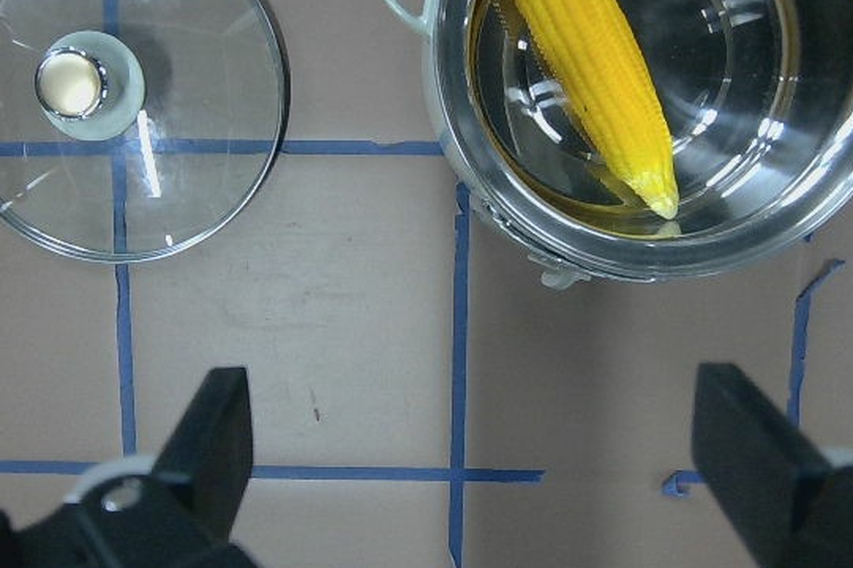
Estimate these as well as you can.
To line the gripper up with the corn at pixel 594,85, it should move 82 mm to the right and 52 mm up.
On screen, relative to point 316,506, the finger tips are higher.
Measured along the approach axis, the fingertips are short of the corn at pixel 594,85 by 273 mm.
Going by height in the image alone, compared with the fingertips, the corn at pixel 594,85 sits higher.
